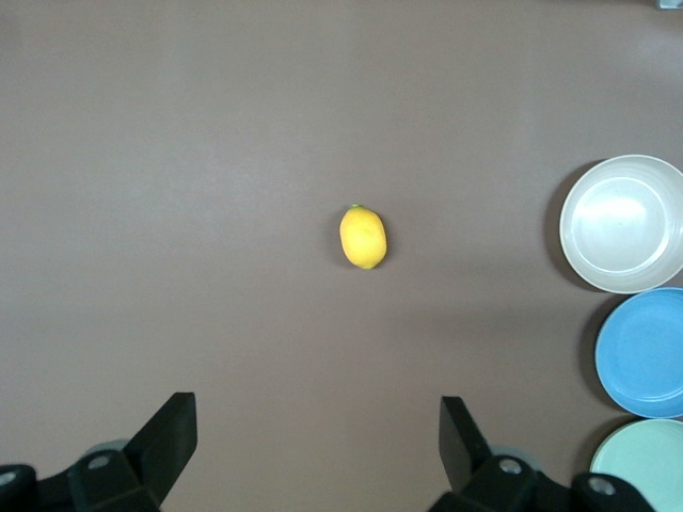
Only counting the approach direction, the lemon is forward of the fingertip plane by 40 centimeters.
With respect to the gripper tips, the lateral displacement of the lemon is 4 centimeters right.
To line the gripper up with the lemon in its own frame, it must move 6 centimeters up.
